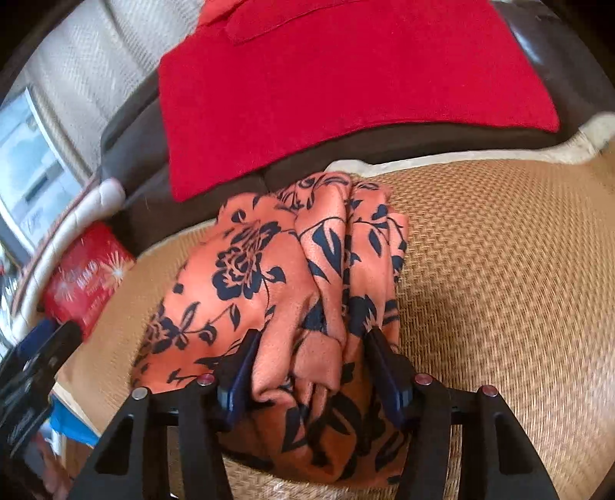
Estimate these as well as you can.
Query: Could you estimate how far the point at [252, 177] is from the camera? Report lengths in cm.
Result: 40.7 centimetres.
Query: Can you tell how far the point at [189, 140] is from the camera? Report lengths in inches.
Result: 15.3 inches.
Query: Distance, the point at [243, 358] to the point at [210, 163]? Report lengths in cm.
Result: 41.7 centimetres.
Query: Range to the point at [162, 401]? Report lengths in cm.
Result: 6.6 centimetres.
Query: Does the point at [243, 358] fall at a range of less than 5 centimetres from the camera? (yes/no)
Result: No.
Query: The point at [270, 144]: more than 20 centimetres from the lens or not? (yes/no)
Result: Yes.
